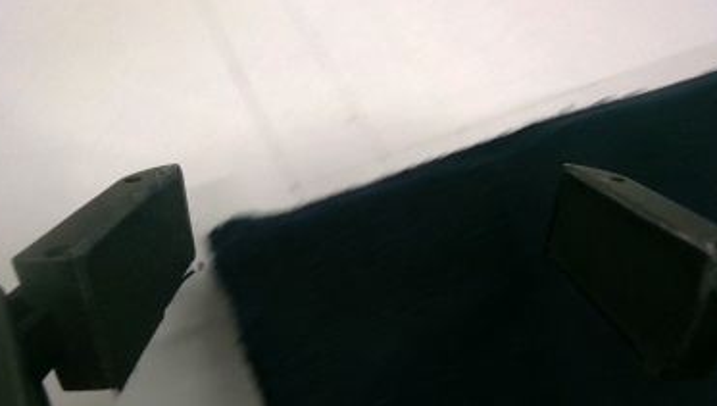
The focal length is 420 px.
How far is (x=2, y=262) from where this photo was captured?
98 mm

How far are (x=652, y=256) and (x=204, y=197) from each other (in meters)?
0.102

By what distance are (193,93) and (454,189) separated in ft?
0.287

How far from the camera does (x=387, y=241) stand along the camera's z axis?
0.338 ft

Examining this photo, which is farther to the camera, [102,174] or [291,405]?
[102,174]

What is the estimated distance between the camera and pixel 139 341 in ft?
0.245

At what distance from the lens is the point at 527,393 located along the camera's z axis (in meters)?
0.097

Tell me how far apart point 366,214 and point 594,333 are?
0.207 ft

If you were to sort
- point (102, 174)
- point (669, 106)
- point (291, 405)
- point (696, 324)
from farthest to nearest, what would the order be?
point (669, 106)
point (102, 174)
point (291, 405)
point (696, 324)

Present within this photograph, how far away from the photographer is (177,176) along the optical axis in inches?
3.54

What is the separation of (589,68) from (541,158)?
7.1 centimetres

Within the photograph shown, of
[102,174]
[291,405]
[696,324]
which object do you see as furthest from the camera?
[102,174]

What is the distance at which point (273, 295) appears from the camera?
9.6 cm

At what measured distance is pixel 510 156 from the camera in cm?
12.2

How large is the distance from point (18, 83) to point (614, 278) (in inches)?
6.61

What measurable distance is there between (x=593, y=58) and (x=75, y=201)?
7.57 inches

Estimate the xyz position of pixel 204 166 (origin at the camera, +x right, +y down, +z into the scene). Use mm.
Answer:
(-45, -11, 120)

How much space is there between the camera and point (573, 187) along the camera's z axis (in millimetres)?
91

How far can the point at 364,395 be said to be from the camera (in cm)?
9.3

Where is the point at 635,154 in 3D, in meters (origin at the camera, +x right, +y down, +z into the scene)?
(0.089, -0.015, 0.135)

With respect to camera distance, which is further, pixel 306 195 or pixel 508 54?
pixel 508 54

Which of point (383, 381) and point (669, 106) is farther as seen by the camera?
point (669, 106)

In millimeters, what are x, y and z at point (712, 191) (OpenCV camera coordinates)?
(114, -4, 137)
